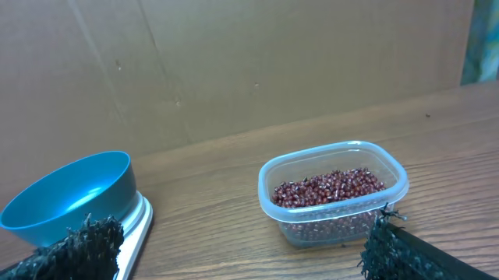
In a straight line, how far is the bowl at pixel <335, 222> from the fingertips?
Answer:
Around 0.196 m to the bowl at pixel <335, 222>.
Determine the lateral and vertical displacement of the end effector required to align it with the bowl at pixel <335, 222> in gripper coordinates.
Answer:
Move the gripper 0.090 m right and 0.116 m down.
